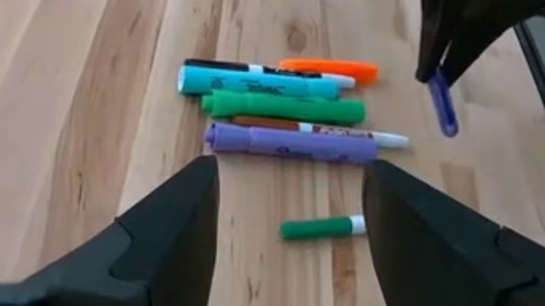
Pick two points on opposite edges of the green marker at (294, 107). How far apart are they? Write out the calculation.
Physical size ≈ 12.1 cm
Opposite edges: (201, 102), (363, 112)
Size in the image = sqrt((363 - 201)^2 + (112 - 102)^2) = 162 px
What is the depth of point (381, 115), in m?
0.41
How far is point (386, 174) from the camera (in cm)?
9.7
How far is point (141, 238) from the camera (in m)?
0.07
